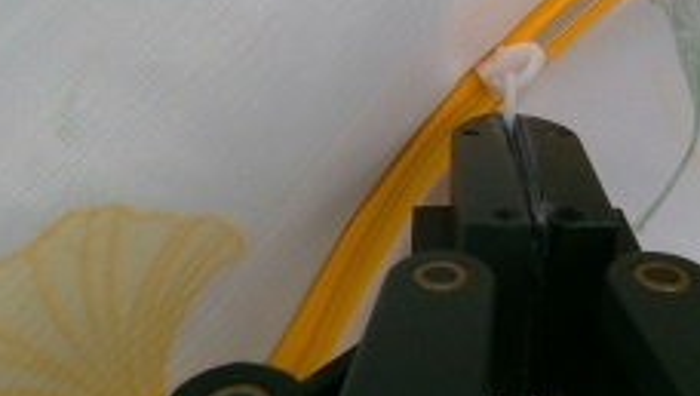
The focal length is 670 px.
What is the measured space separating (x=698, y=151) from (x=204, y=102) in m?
0.103

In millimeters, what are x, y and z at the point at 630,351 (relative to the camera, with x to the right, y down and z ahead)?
(28, 15, 64)

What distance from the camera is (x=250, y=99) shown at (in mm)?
121

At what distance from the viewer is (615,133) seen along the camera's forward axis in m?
0.134

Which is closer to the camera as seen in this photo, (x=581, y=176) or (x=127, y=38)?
(x=581, y=176)

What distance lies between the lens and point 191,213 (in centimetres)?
11.7

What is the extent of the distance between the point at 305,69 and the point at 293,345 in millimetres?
49

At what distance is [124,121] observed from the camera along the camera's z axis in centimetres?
11.6

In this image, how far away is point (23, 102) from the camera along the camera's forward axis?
0.114 metres

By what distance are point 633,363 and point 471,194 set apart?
0.102 feet

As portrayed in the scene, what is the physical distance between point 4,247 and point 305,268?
46 millimetres

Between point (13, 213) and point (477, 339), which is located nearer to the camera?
point (477, 339)

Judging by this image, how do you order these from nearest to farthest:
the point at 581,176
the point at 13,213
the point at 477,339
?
the point at 477,339, the point at 581,176, the point at 13,213

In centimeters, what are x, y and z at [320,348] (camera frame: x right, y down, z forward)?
(-0.4, 2.3, 10.5)

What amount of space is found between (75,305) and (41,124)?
2.9 centimetres

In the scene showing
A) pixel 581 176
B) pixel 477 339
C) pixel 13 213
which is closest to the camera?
pixel 477 339

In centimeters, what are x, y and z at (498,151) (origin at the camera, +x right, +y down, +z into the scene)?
(2.2, -0.7, 9.6)

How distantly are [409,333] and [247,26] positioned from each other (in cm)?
7.6

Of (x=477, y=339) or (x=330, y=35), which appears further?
(x=330, y=35)

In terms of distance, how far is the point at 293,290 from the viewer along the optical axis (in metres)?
0.107

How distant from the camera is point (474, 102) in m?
0.118

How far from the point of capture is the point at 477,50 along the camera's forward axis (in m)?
0.120

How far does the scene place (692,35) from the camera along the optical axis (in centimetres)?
13.8
